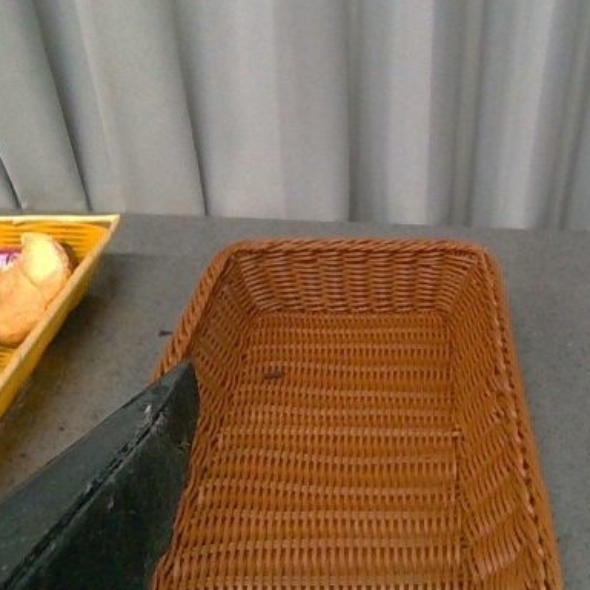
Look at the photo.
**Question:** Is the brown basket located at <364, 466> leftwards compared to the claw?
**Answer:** yes

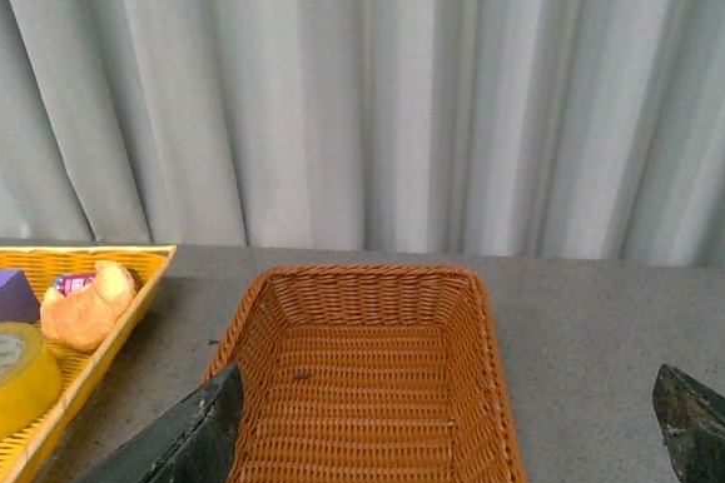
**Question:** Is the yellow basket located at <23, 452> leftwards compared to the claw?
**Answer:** yes

